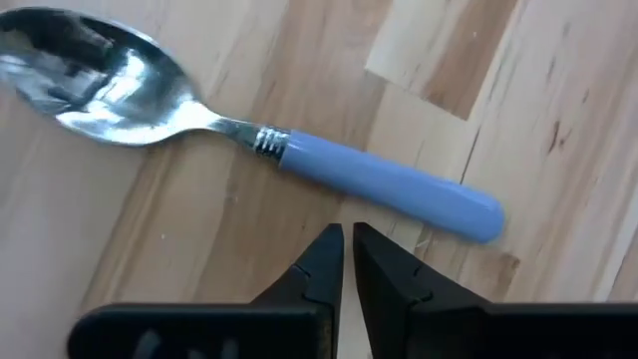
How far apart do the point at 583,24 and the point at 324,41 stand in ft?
0.346

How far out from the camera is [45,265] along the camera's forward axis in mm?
101

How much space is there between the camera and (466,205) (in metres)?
0.112

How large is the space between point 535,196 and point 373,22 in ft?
0.303

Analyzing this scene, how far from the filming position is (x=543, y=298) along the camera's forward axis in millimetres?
129

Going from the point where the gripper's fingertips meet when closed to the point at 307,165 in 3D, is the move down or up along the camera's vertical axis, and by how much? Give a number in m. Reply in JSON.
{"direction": "up", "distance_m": 0.025}

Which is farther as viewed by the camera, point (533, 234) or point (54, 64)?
point (533, 234)

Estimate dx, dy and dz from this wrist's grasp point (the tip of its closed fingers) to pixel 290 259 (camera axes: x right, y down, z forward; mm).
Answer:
(-21, 8, 2)

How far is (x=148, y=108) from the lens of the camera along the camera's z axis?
0.098 metres

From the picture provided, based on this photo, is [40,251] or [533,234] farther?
[533,234]

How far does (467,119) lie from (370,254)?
0.236ft

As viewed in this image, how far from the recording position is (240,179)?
107 mm

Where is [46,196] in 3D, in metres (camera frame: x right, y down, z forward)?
(-0.086, 0.005, 0.100)

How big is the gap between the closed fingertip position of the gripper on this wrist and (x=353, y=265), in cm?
1.3

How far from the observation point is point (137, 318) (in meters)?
0.034

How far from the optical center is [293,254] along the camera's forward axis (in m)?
0.111

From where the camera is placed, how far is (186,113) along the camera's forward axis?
100 millimetres

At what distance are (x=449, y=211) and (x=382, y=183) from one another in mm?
26

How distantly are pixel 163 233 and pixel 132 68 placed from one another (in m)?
0.052

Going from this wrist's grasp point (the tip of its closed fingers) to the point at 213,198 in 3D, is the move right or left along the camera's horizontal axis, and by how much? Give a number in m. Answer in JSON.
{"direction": "left", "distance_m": 0.045}

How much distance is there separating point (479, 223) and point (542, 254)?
0.039 metres

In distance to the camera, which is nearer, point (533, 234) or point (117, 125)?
point (117, 125)

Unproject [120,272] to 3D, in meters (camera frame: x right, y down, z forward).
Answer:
(-0.066, 0.030, 0.105)

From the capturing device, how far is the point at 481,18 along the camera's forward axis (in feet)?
0.396

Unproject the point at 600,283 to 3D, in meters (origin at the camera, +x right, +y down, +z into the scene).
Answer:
(0.117, 0.042, 0.133)
